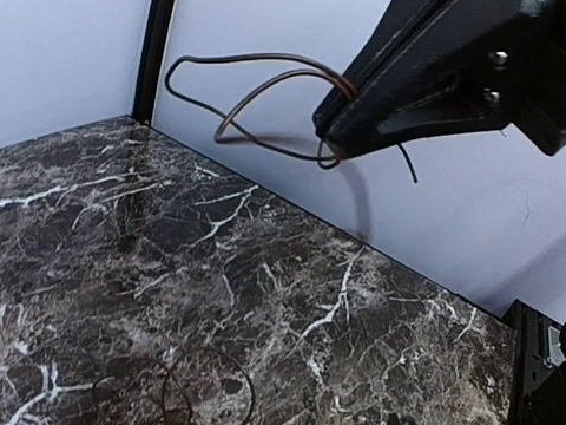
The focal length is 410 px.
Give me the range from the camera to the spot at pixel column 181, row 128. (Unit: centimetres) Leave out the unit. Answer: 72.5
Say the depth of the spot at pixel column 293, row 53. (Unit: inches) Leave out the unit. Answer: 22.4
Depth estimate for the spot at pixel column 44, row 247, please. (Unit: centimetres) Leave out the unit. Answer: 35.3
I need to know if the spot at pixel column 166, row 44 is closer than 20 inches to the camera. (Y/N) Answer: N.
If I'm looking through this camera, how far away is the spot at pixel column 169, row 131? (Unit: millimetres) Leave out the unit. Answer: 739
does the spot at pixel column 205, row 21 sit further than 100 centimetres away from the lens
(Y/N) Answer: N.
